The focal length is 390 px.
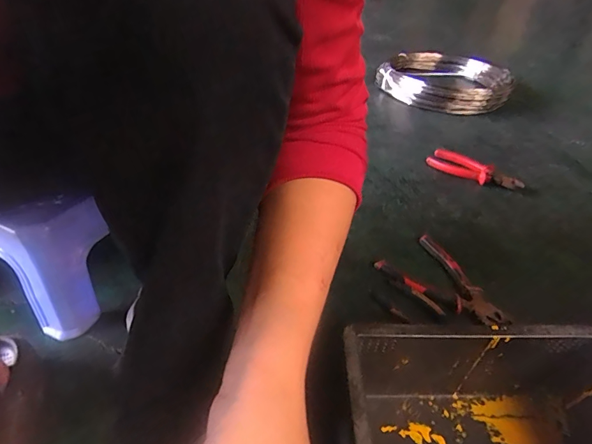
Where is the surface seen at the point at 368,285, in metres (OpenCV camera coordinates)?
(0.105, 0.092, 0.564)

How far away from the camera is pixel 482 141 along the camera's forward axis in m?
0.894

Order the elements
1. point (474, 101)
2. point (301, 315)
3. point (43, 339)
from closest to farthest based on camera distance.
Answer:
point (301, 315), point (43, 339), point (474, 101)

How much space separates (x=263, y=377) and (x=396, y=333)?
0.647ft

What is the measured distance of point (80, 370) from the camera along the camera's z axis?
1.467 feet

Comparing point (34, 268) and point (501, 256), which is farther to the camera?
point (501, 256)

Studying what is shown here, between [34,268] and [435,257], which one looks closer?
[34,268]

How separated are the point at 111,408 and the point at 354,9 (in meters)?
0.448

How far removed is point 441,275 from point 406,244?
0.076 m

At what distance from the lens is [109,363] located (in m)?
0.458

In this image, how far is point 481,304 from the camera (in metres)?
0.522

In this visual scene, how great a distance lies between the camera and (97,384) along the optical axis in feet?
1.443

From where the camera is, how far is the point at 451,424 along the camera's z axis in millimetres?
405

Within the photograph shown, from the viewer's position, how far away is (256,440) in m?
0.171

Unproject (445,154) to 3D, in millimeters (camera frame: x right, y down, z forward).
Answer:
(324, -146, 843)

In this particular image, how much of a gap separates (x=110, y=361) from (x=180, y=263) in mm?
240

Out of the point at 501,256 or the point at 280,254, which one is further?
the point at 501,256

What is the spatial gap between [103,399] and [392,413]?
0.312 meters

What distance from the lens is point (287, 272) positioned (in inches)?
8.87

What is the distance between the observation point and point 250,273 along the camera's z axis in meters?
0.250

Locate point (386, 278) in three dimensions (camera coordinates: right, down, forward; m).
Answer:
(0.131, 0.082, 0.567)

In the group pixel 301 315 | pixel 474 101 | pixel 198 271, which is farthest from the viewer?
pixel 474 101

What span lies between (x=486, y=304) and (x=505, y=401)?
13.7 cm
